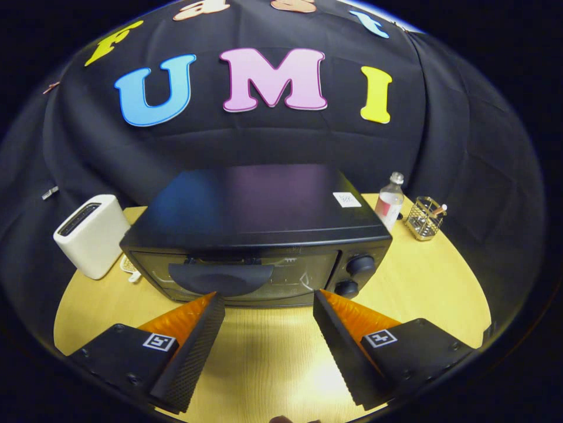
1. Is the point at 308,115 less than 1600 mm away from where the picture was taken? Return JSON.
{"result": true}
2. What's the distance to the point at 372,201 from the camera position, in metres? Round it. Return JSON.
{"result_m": 0.58}
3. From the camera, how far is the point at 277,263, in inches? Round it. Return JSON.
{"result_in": 7}
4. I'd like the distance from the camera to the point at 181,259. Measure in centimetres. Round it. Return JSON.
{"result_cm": 17}
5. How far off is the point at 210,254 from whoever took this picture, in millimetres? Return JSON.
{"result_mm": 170}
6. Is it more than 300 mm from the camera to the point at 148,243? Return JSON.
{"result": false}
